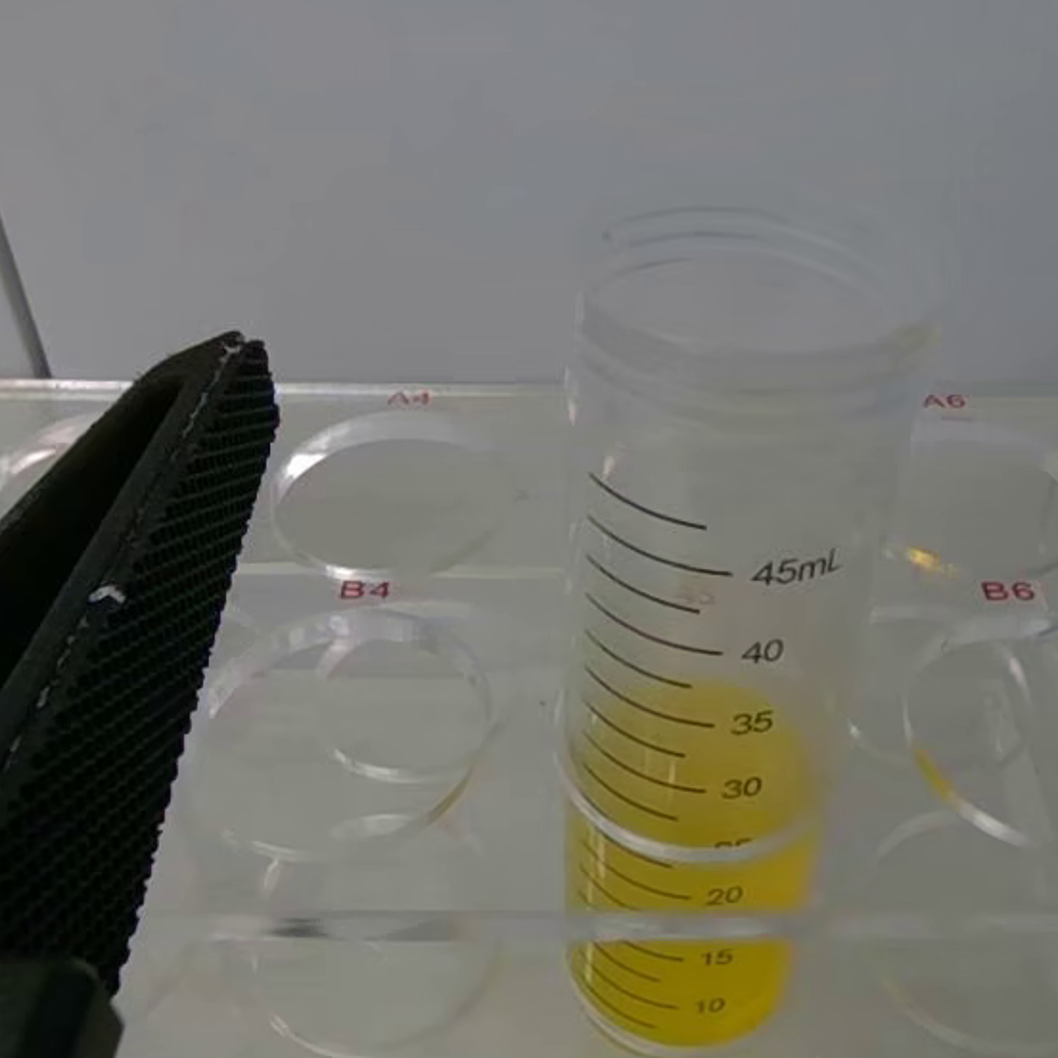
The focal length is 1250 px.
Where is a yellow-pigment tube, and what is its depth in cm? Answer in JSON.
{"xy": [715, 627], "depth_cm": 10.3}
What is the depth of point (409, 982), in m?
0.16
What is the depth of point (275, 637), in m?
0.21
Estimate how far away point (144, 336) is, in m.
0.28
